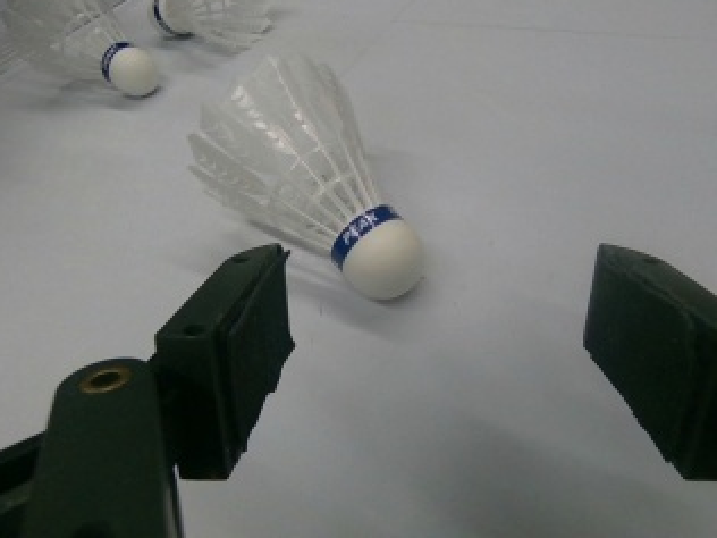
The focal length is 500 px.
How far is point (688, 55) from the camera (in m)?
0.226
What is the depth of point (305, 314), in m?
0.163
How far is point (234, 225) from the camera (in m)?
0.197
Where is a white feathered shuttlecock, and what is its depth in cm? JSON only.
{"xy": [216, 17], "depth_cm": 32.4}
